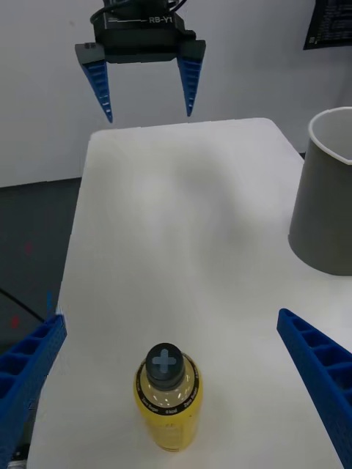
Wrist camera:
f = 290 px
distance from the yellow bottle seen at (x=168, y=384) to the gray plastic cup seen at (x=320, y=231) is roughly thirty-seven centimetres
